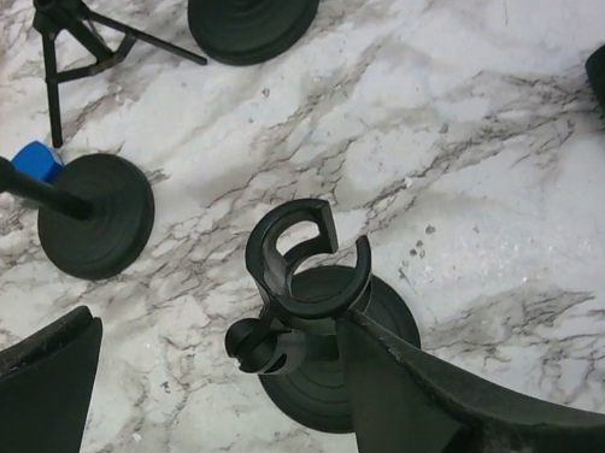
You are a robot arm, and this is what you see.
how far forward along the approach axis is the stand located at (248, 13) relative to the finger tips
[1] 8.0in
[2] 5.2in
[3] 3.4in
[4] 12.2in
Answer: [4] 12.2in
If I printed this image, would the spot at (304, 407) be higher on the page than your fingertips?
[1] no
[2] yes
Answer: [1] no
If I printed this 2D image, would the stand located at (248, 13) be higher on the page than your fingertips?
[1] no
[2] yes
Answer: [2] yes
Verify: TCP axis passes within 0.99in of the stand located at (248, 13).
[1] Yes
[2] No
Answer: [2] No
